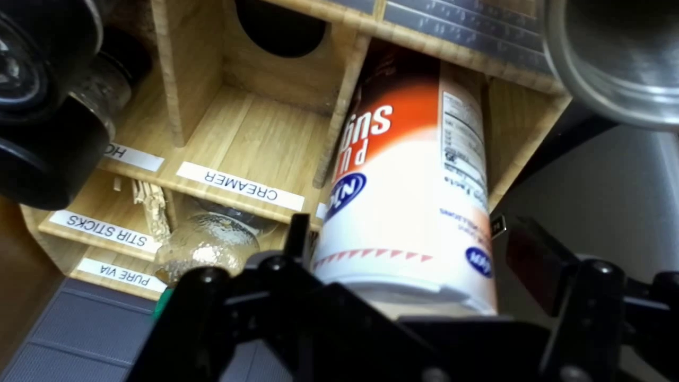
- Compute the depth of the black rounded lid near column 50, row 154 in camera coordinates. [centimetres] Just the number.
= 18.6
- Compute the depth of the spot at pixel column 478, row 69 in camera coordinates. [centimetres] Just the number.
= 17.9
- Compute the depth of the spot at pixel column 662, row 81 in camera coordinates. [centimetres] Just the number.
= 10.3
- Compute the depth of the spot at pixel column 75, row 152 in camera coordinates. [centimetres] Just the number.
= 19.8
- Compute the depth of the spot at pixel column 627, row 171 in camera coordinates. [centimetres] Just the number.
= 22.4
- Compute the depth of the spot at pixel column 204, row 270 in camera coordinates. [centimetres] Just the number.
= 10.7
